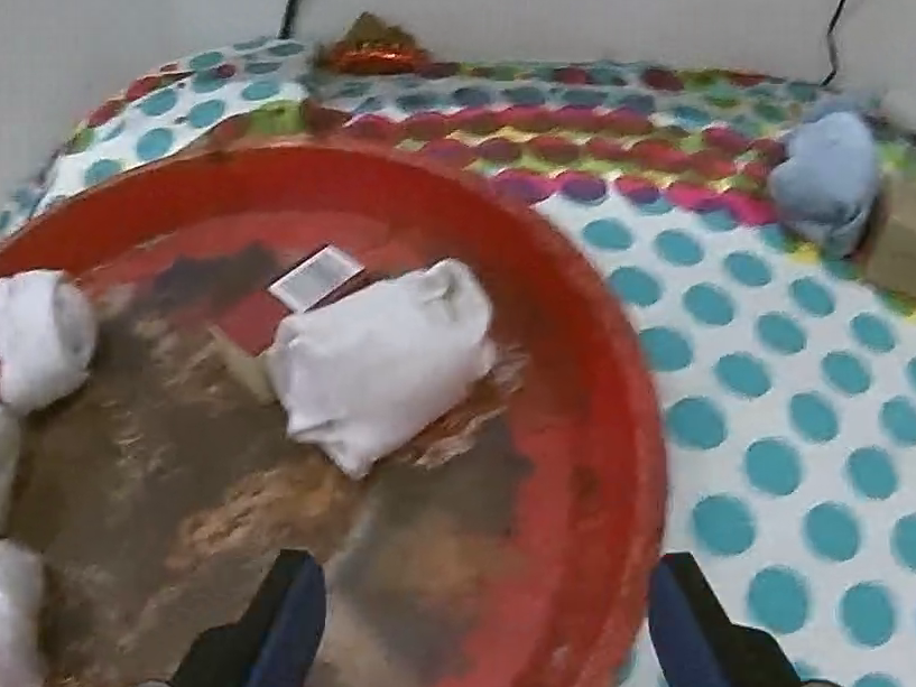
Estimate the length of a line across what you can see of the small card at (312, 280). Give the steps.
Actual size ≈ 3.3 cm
Endpoints: (281, 304), (348, 254)
Size in the image = √((348 - 281)² + (304 - 254)²) = 84 px
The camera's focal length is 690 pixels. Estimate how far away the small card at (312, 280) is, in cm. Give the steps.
Depth = focal length × actual size / size in the image = 690 × 3.3 / 84 = 27.1 cm
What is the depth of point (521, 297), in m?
0.283
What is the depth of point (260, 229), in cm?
32.4
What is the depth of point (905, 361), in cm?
27.4
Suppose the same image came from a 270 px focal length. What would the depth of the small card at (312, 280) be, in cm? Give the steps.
Depth = focal length × actual size / size in the image = 270 × 3.3 / 84 = 10.6 cm
